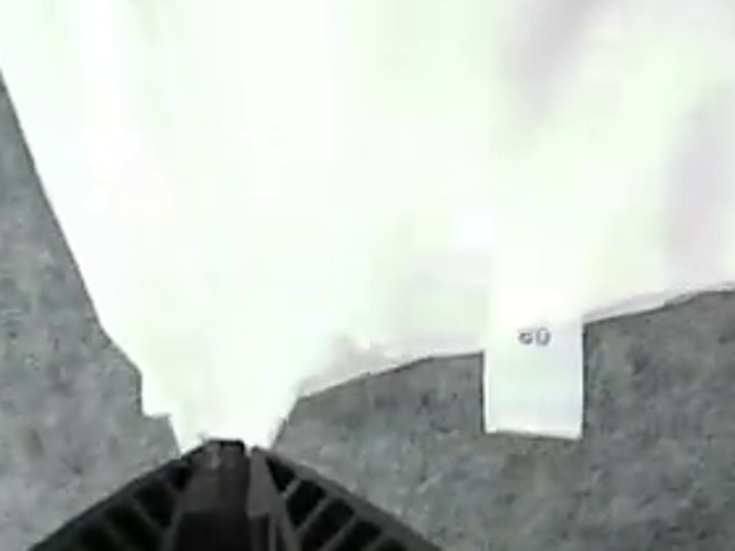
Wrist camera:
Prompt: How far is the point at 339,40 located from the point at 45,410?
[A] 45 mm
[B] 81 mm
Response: B

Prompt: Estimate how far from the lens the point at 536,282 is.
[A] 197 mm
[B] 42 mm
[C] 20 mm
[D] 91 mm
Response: A

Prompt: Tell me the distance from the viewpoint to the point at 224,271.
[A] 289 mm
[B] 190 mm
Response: B

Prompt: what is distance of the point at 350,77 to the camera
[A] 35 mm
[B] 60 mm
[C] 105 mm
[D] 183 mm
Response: D

